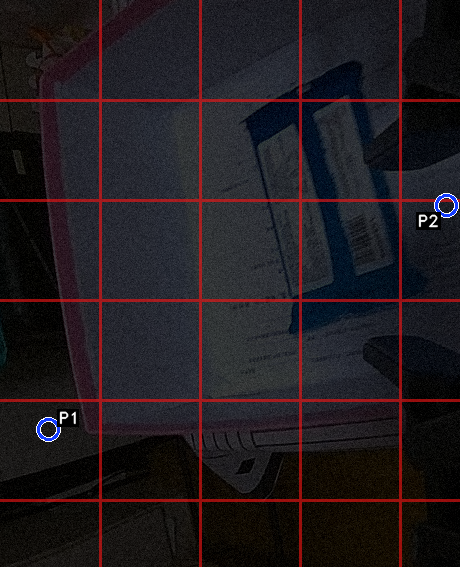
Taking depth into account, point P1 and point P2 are 90.2 centimetres apart.
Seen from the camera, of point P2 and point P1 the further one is point P1.
